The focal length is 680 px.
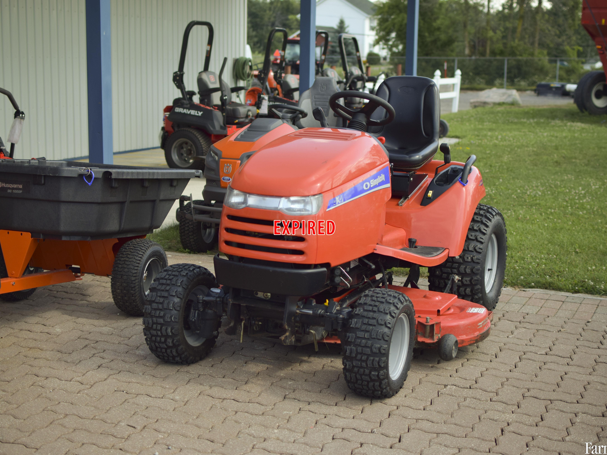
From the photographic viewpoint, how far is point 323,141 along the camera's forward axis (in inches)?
145

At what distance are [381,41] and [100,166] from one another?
164 feet

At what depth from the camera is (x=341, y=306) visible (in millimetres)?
3632

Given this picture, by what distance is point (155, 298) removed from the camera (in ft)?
12.0

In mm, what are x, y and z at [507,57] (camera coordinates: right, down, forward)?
(12127, -10134, 40199)

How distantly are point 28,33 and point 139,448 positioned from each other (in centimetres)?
841

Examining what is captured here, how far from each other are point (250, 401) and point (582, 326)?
8.19 feet

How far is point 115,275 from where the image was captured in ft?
14.4

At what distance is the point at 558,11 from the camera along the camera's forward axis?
164 feet

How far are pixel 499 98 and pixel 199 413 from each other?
2266cm

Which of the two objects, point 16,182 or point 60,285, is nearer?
point 16,182

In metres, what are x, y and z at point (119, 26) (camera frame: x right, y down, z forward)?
(-3.11, -3.41, 11.45)

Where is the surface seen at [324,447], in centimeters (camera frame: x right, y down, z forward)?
(9, 97, 296)

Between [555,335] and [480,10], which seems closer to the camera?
[555,335]

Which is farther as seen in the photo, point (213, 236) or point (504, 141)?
point (504, 141)

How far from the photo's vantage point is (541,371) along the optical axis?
3.86 m

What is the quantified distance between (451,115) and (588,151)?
765 centimetres

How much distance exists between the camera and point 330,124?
7718mm

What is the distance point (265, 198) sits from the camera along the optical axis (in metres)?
3.32

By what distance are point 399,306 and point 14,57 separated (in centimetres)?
810

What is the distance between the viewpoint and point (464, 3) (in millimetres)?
45951

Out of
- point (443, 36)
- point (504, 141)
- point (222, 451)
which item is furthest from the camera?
point (443, 36)

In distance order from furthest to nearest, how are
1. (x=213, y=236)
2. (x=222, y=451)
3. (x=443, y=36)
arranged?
(x=443, y=36)
(x=213, y=236)
(x=222, y=451)
